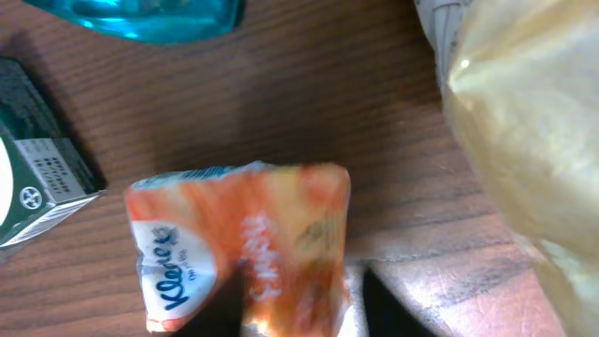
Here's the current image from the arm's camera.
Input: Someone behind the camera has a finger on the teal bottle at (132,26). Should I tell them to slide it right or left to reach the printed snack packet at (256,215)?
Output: right
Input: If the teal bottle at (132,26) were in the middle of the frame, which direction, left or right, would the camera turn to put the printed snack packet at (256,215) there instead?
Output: right
